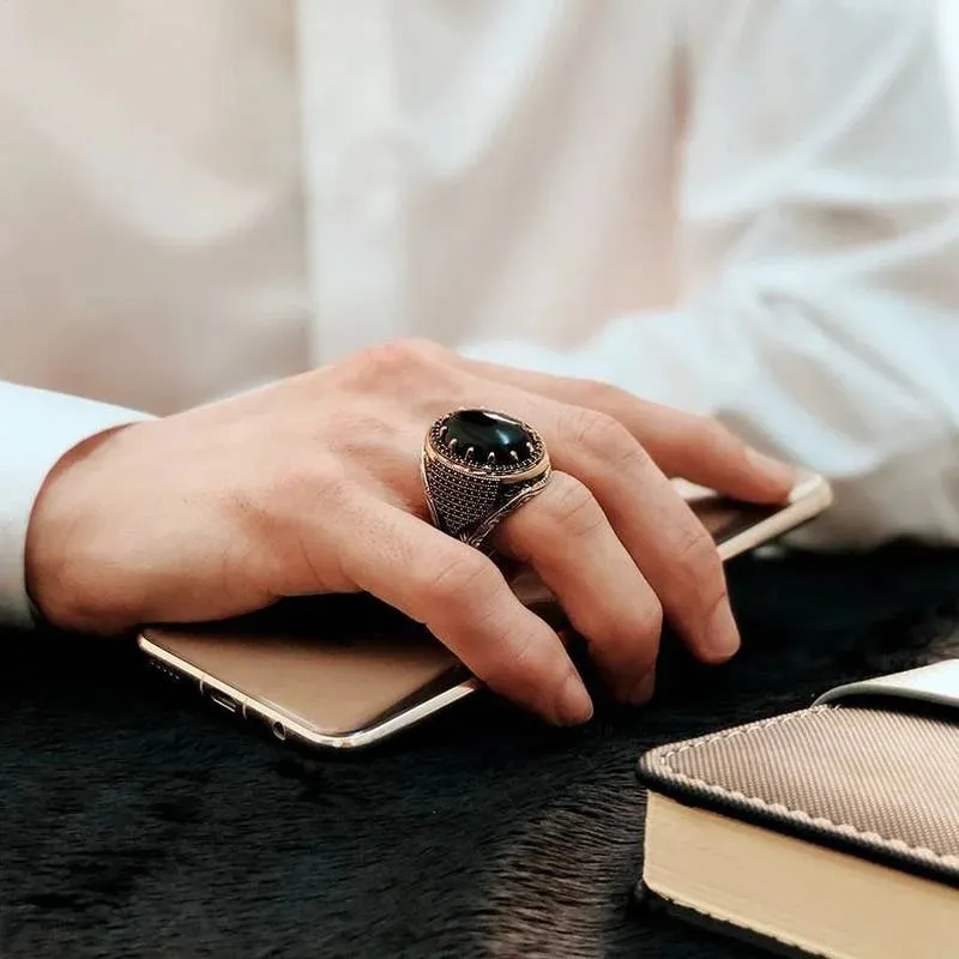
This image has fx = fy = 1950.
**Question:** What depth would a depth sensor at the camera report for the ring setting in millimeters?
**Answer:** Around 400 mm

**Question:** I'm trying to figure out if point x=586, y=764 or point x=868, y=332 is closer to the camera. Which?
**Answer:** Point x=586, y=764

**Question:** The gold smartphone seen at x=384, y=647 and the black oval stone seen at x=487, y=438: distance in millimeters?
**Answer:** Around 48 mm

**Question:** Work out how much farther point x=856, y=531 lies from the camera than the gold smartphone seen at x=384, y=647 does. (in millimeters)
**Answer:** Around 154 mm

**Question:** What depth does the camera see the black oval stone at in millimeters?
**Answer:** Around 405 mm

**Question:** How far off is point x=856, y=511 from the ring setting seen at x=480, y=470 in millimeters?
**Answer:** Around 184 mm

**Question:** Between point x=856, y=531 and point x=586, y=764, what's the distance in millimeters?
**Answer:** Around 197 mm

